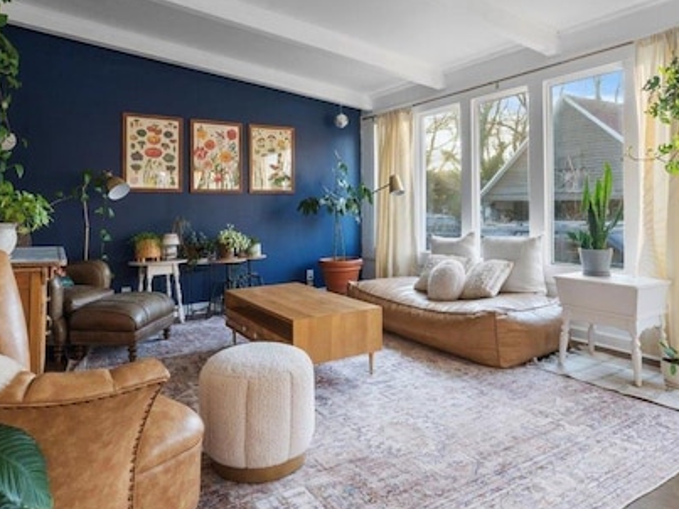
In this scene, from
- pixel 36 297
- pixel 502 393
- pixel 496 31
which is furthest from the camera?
pixel 496 31

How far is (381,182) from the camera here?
5994 mm

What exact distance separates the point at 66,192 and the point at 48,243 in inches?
20.2

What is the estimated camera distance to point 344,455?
2.14m

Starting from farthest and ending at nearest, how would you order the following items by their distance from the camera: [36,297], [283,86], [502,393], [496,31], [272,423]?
[283,86], [496,31], [502,393], [36,297], [272,423]

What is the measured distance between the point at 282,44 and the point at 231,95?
1.06 meters

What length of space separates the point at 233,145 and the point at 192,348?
2551 millimetres

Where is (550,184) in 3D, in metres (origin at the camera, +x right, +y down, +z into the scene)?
(1.82, -0.60, 4.23)

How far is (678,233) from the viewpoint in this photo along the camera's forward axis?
3.22 metres

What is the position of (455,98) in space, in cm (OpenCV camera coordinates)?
(120, -161, 503)

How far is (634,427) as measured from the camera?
7.91 feet

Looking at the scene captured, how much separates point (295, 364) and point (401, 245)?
3833 millimetres

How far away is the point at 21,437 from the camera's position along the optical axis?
96 cm

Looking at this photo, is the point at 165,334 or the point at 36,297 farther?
the point at 165,334

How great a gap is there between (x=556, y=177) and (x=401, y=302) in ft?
5.71

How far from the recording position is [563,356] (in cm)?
330

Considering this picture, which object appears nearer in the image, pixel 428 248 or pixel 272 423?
pixel 272 423

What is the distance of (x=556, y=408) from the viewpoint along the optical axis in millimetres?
2635

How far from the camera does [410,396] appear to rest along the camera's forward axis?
2.83 metres

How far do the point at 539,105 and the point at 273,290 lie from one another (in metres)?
2.80

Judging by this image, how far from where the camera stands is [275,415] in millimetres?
1905

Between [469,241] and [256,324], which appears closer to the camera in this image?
[256,324]

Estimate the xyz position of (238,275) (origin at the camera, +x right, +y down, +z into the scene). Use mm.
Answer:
(-1151, 241, 5472)
